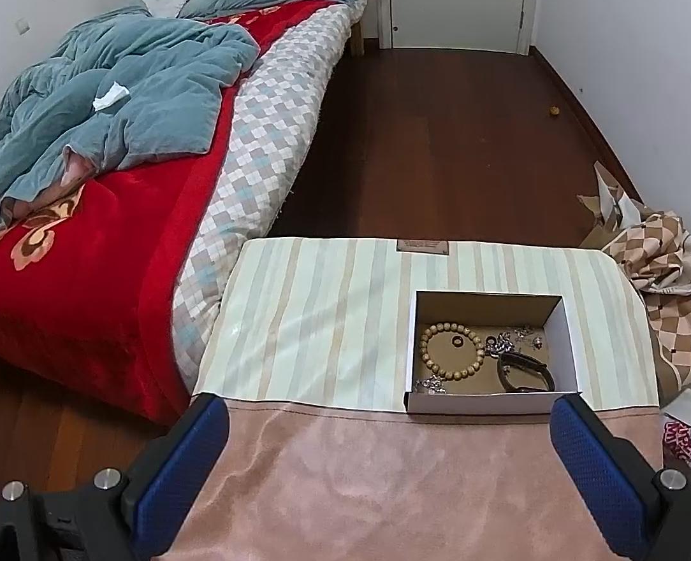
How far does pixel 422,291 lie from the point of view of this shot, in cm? It's roughly 41.8cm from the lens.
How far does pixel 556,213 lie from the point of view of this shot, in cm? It's roughly 115.0cm from the lens.
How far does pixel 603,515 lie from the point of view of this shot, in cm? It's roughly 6.6cm from the lens.
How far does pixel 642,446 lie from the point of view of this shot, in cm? It's roughly 32.9cm from the lens.
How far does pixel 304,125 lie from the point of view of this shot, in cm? It's roughly 80.2cm from the lens.
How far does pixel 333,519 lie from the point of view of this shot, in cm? It's roughly 34.5cm from the lens.
